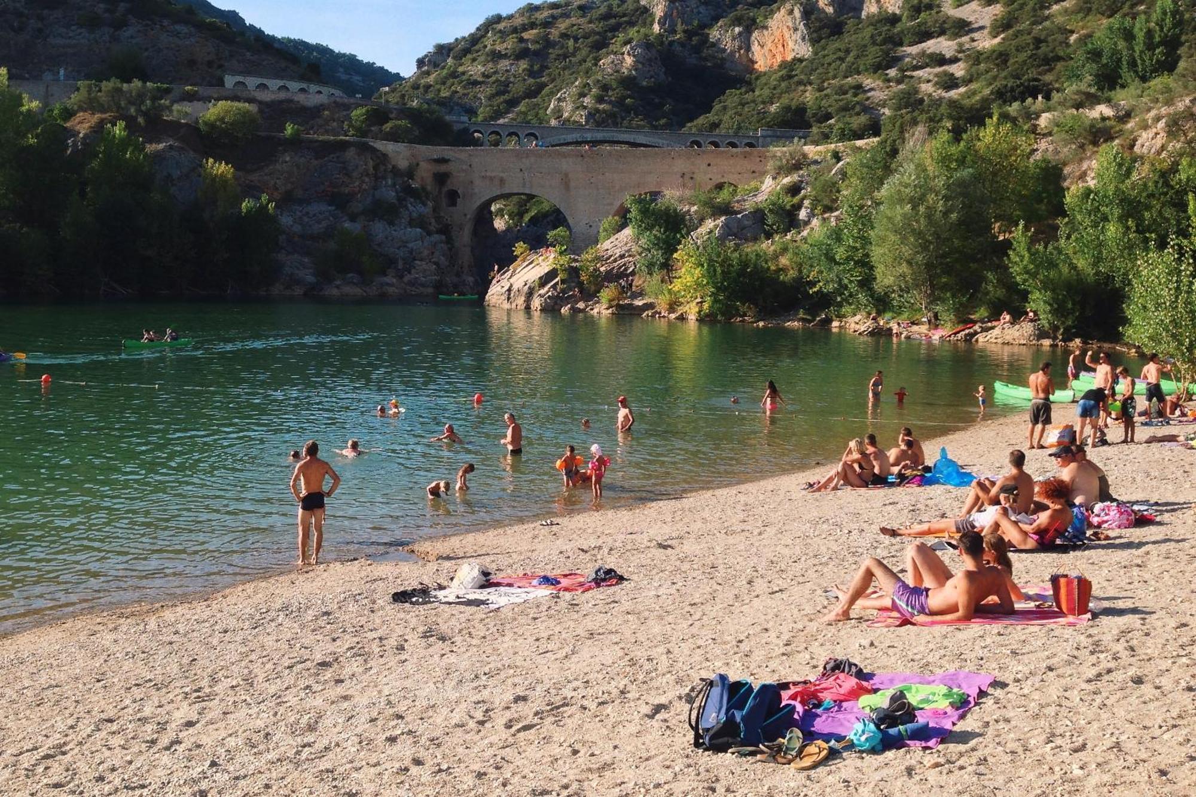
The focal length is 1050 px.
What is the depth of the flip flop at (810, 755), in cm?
643.0
